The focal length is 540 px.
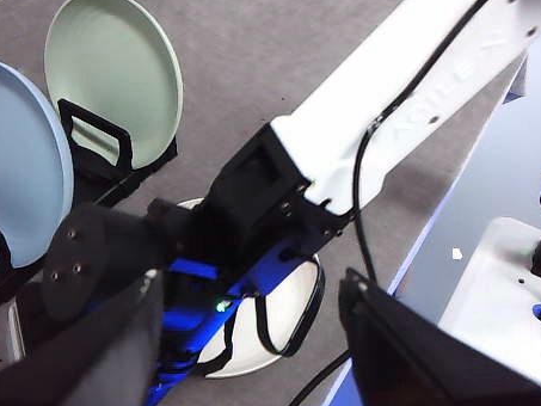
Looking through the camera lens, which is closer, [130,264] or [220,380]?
[130,264]

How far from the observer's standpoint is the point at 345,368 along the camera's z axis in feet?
1.644

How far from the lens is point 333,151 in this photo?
0.919ft

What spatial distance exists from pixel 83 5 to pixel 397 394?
0.591 meters

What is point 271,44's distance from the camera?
837mm

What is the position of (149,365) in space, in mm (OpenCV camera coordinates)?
(-26, 35, 118)

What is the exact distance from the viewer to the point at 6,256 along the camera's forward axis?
1.669ft

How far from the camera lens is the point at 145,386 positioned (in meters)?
0.116

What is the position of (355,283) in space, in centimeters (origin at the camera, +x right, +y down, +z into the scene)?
(1.9, 1.8, 12.2)

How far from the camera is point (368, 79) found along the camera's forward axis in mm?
271

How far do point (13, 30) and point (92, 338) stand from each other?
0.873 meters

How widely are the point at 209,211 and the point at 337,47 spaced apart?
609 mm

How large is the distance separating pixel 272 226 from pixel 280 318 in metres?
0.250

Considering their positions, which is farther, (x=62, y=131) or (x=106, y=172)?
(x=106, y=172)

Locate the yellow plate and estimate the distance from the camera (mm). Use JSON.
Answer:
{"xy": [240, 358], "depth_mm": 494}

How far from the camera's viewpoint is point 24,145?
1.659 feet

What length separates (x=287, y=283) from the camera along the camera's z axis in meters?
0.545

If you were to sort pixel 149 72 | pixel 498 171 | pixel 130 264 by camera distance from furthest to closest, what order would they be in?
pixel 498 171
pixel 149 72
pixel 130 264
